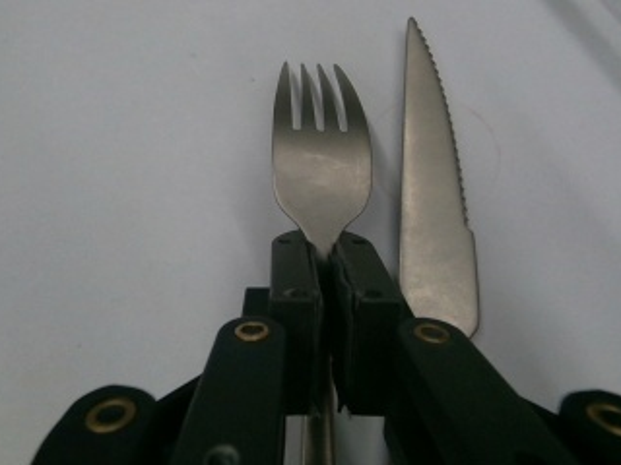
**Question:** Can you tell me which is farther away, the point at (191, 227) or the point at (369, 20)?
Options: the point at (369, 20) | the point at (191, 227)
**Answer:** the point at (369, 20)

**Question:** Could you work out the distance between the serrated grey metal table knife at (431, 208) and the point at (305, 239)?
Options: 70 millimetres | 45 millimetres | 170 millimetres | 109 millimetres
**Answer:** 45 millimetres

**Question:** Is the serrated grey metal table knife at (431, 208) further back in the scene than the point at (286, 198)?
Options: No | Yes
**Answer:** Yes

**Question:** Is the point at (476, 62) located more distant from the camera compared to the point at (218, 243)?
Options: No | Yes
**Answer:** Yes

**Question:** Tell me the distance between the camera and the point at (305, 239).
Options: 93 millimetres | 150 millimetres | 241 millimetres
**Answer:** 93 millimetres

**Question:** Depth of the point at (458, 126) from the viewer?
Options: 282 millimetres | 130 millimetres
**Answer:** 130 millimetres

